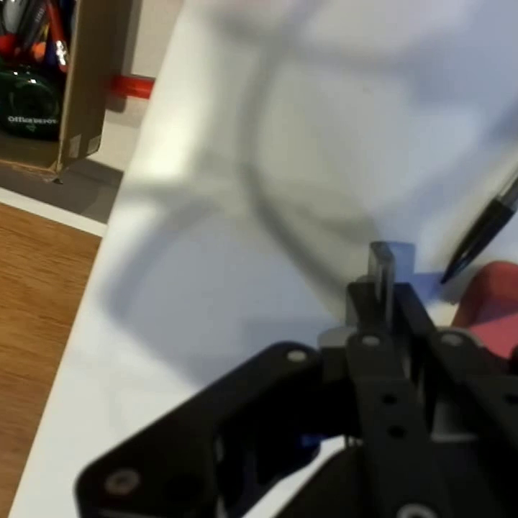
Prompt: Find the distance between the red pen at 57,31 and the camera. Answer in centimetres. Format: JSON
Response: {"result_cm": 35.4}

